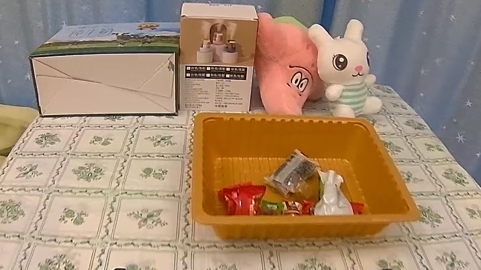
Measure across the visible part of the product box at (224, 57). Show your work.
Physical span ≈ 12.8 cm
Endpoints: (179, 56), (253, 58)
Apparent span = √((253 - 179)² + (58 - 56)²) = 74 px
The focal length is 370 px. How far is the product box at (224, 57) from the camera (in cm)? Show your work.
Distance from the camera = focal length × physical span / apparent span = 370 × 12.8 / 74 = 64.0 cm
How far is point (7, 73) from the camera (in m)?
1.01
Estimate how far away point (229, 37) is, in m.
0.59
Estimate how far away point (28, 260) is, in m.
0.38
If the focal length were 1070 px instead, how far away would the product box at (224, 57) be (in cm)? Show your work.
Distance from the camera = focal length × physical span / apparent span = 1070 × 12.8 / 74 = 185.1 cm
